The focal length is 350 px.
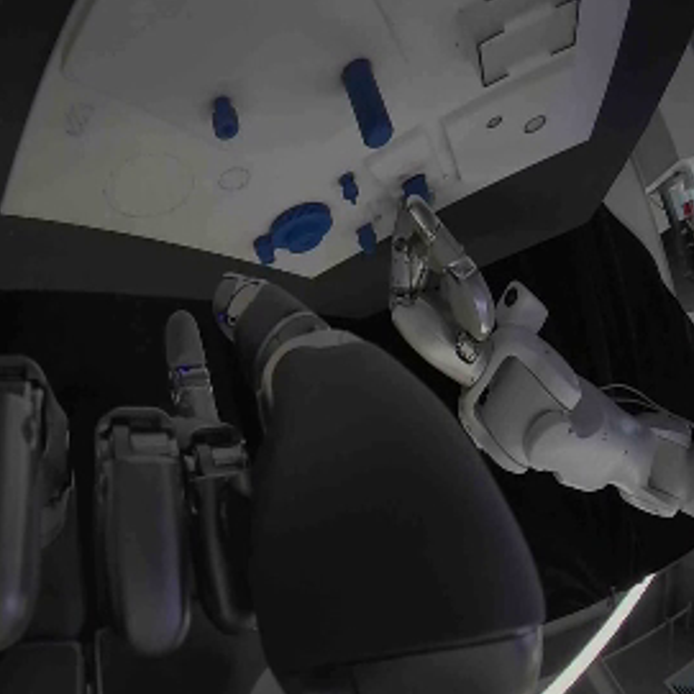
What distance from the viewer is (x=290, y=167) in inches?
9.77

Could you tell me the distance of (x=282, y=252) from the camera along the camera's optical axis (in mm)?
389

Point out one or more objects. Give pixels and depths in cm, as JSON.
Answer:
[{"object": "board", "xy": [257, 14], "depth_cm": 11.8}]

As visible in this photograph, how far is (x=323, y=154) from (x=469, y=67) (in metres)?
0.117

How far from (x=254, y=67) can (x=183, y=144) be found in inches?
2.74

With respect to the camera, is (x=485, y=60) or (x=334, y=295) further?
(x=334, y=295)

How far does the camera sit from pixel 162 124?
161 millimetres

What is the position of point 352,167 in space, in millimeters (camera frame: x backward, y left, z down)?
(-278, -8, -120)

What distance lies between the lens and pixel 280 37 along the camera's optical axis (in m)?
0.133

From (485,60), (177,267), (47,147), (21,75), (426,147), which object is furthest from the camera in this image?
(177,267)

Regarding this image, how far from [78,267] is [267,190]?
0.592 feet

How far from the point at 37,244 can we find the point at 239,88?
192 mm

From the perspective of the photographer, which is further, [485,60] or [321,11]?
[485,60]

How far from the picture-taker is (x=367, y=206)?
350 mm

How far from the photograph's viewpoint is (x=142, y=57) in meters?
0.109

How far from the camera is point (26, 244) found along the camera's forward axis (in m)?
0.182

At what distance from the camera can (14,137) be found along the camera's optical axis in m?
0.114

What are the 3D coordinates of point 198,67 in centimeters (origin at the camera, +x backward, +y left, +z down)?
(-12.8, 6.1, -10.4)
